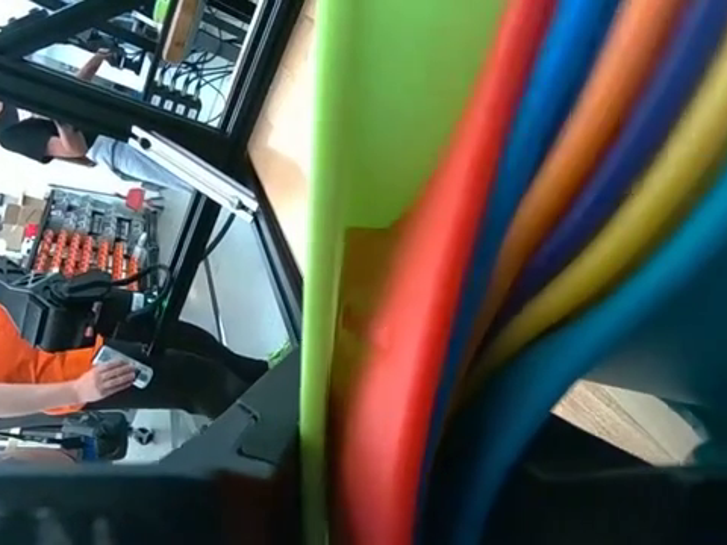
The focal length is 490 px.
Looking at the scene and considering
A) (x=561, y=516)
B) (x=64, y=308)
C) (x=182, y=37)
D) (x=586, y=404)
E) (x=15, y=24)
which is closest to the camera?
(x=561, y=516)

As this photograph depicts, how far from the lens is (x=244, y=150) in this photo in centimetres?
49.1

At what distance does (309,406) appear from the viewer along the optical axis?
0.226ft

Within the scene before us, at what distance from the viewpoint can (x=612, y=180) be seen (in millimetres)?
64

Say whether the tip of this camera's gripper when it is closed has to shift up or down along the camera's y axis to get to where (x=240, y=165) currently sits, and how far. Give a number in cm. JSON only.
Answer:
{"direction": "up", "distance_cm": 12.6}

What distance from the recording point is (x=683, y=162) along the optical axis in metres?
0.062

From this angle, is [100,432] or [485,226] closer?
[485,226]

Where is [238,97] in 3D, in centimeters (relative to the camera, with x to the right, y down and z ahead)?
(-12.8, -17.8, 49.4)

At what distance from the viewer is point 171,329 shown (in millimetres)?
589

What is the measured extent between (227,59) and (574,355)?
1872 millimetres

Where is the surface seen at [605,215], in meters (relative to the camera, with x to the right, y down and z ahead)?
(0.031, -0.007, 0.066)

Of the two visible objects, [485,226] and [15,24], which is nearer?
[485,226]

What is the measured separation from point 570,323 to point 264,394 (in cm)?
4.5

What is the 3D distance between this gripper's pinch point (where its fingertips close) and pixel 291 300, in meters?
0.217

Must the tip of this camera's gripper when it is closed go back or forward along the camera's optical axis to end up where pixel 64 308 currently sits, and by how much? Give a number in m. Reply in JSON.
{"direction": "forward", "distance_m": 0.403}

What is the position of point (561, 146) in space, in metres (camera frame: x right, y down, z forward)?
(0.025, -0.016, 0.064)

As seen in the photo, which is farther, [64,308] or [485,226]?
[64,308]

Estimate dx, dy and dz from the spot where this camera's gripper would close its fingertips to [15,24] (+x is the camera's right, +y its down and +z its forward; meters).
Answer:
(-0.284, -0.220, 0.266)

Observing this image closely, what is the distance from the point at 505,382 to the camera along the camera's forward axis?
7.2 centimetres

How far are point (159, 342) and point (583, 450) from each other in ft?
1.971

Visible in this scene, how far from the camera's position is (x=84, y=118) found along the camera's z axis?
428mm

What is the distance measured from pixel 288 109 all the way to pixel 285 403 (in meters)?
0.379

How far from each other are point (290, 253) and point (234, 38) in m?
1.446

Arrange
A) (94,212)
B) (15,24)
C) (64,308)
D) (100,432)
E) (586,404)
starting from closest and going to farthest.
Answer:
1. (586,404)
2. (15,24)
3. (64,308)
4. (100,432)
5. (94,212)

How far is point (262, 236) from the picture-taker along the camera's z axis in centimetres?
39.6

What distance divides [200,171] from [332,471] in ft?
1.334

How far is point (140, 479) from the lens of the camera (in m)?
0.033
